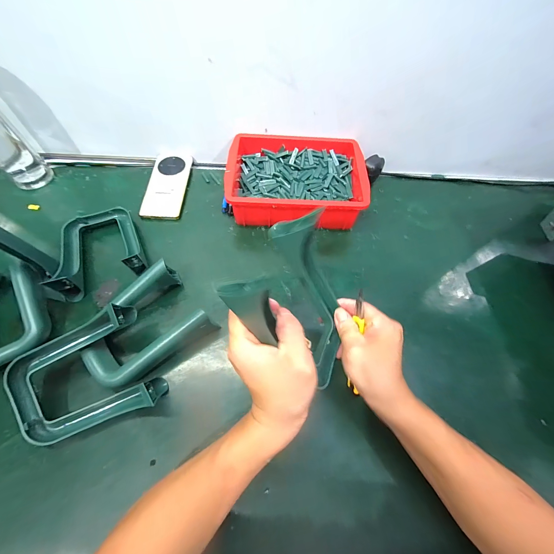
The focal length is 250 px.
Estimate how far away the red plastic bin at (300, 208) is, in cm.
49.4
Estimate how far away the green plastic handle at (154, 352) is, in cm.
35.6
